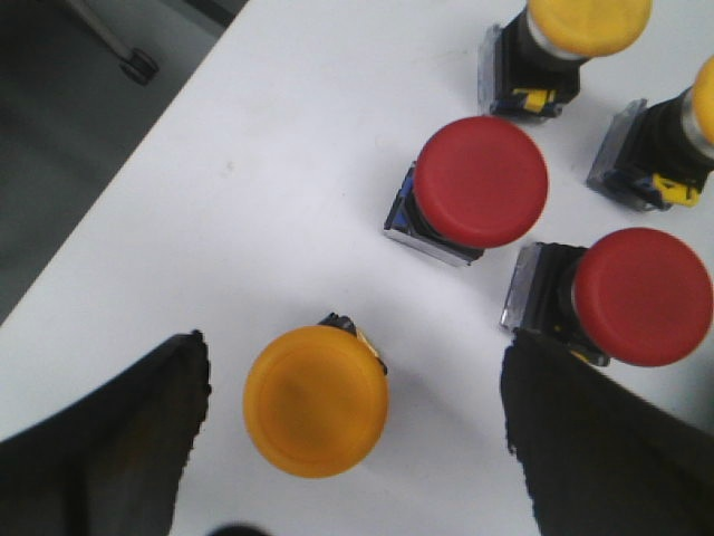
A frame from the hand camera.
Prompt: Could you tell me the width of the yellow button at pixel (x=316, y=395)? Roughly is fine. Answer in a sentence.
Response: I'd say 4 centimeters.

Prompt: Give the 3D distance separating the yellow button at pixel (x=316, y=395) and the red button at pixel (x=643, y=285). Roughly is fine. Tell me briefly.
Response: Around 9 centimeters.

